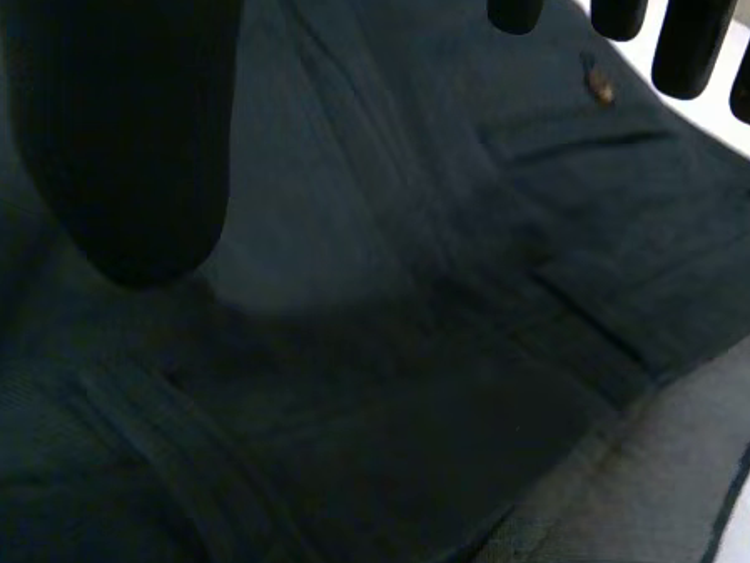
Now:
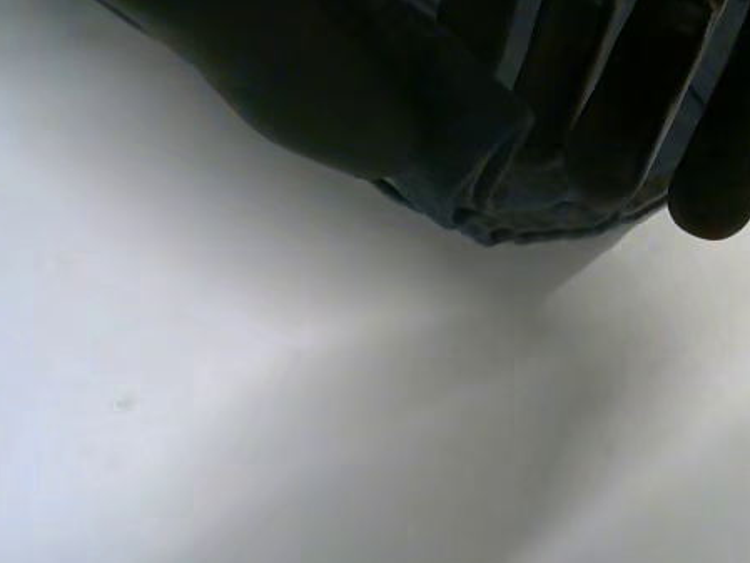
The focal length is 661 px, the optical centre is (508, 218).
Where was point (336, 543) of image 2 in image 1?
out of view
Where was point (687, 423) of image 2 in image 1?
out of view
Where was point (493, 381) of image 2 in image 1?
out of view
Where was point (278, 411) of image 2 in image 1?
out of view
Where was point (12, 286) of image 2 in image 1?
out of view
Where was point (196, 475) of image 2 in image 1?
out of view
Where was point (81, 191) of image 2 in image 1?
out of view
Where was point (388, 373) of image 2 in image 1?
out of view
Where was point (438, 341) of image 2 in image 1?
out of view
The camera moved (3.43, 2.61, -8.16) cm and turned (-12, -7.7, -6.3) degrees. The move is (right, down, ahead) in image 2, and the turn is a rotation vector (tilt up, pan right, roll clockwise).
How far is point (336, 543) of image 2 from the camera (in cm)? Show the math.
In image 1: out of view, so can't triangulate
Estimated depth: about 18.8 cm
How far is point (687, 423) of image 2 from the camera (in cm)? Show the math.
In image 1: out of view, so can't triangulate
Estimated depth: about 24.1 cm
